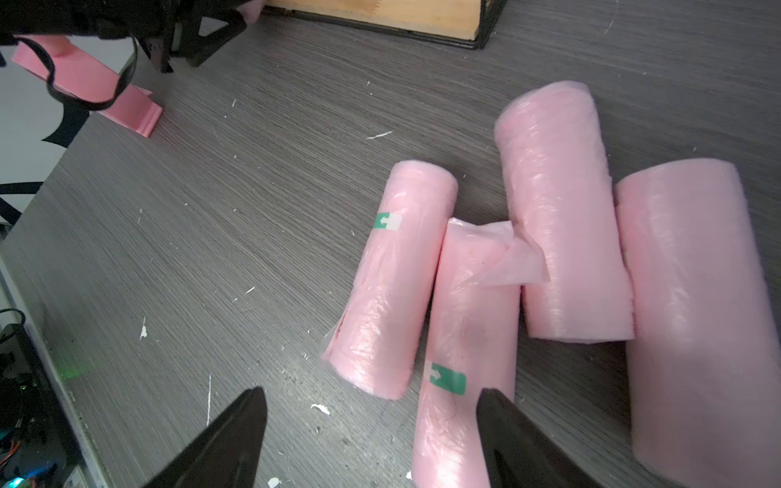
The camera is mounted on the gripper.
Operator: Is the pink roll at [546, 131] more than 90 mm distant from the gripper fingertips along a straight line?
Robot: Yes.
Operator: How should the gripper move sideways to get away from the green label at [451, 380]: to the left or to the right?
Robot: left
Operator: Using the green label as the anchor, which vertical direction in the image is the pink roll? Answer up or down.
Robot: up
